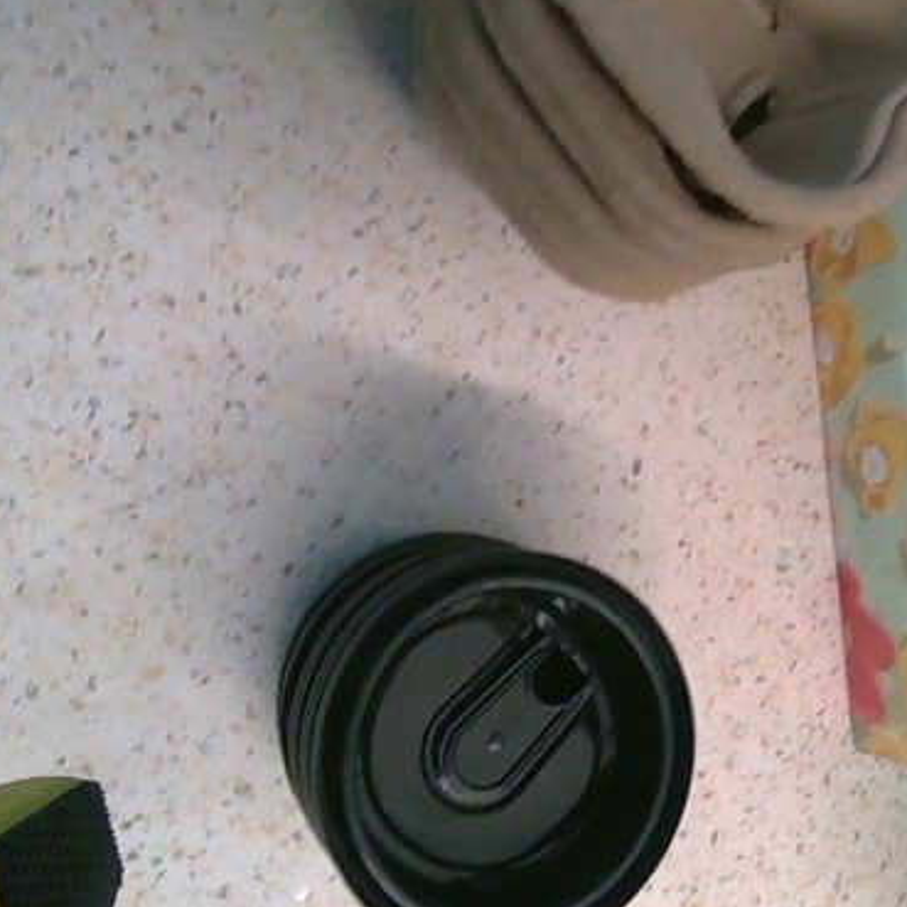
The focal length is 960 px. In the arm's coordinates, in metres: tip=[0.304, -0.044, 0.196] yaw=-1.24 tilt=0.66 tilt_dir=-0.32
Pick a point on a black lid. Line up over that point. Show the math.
Black lid: at (487, 706)
Spot straight below the gripper: (327, 653)
Gap right in the image ≈ 0.038 m
Gap up in the image ≈ -0.015 m
Image right, in the arm's axes = (cos(yaw), sin(yaw)) = (cos(-1.24), sin(-1.24)) = (0.325, -0.946)
Image up, in the arm's axes = (-sin(yaw), cos(yaw)) = (0.946, 0.325)
Move = gap right * image right + gap up * image up = 0.038 * (0.325, -0.946) + (-0.015) * (0.946, 0.325) = (-0.002, -0.041) m
Target = tip + move = (0.304, -0.044) + (-0.002, -0.041) = (0.302, -0.085) m
Length of the move = sqrt((-0.002)^2 + (-0.041)^2) = 0.041 m
Lined up before the move (within 0.02 m)? 0.041 >= 0.02, so no
